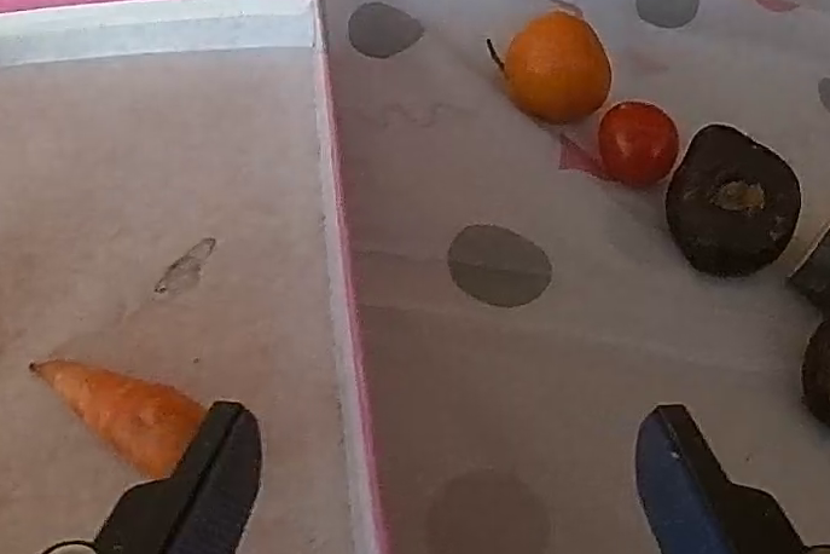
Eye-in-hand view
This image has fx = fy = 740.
If the camera moved only as far as the carrot is away, would it still fall short of the orange seen at [556, 65]?
A) yes B) no
A
Compared with the carrot, does the orange seen at [556, 65] need the focus ring turned more toward minimum focus?
A) no B) yes
A
Would a gripper entering from the right border of the photo reach the carrot sooner than one entering from the left border?
A) no B) yes
A
Is it false or true that the orange seen at [556, 65] lies on the side of the carrot opposite the left?
A) true B) false
A
